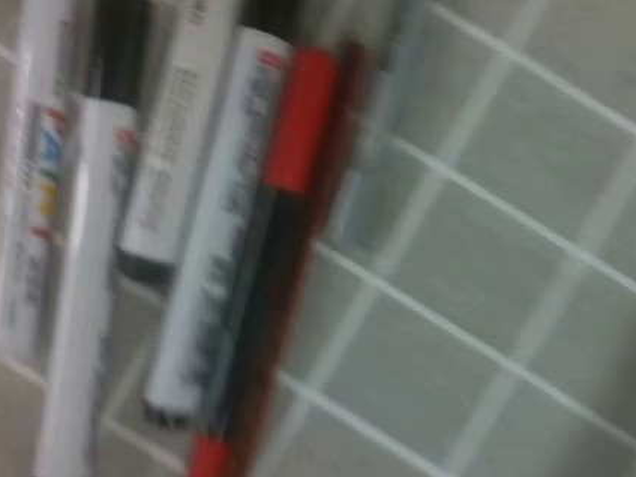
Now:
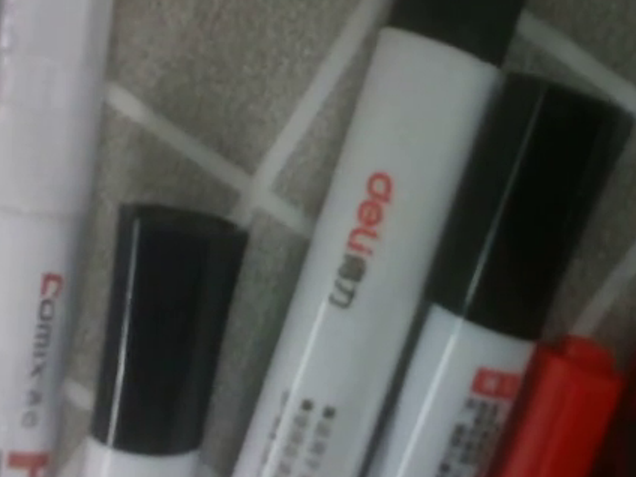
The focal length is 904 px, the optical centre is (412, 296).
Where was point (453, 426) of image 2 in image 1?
[253, 79]
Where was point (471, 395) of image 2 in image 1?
[260, 64]
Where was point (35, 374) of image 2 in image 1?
[58, 70]
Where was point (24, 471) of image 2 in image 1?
[53, 119]
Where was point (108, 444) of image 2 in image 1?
[93, 98]
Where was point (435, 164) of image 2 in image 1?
out of view
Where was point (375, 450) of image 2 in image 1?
[217, 95]
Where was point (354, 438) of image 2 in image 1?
[207, 88]
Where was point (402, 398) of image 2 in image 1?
[228, 68]
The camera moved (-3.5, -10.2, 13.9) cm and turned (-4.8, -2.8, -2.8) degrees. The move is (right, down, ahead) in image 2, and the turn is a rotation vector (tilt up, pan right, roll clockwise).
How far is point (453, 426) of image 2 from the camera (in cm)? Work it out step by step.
Match in image 1: (253, 79)
Lens distortion: small
With the camera's turn undone = (253, 79) rotated by (4.8, 2.8, 2.8) degrees = (308, -8)
Disparity in y = -8 - 426 = -434 px
Pixels from centre = -8 - 296 = -304 px
Depth = (focal length * move down - pixels from centre * move ahead) / disparity = (904 * (-10.2) - (-304) * 13.9) / (-434) = (-9220.8 - (-4225.6)) / (-434) = -4995.2 / (-434) = 11.5 cm
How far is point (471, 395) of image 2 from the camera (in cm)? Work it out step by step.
Match in image 1: (260, 64)
Lens distortion: small
With the camera's turn undone = (260, 64) rotated by (4.8, 2.8, 2.8) degrees = (315, -23)
Disparity in y = -23 - 395 = -418 px
Pixels from centre = -23 - 296 = -319 px
Depth = (focal length * move down - pixels from centre * move ahead) / disparity = (904 * (-10.2) - (-319) * 13.9) / (-418) = (-9220.8 - (-4434.1)) / (-418) = -4786.7 / (-418) = 11.5 cm
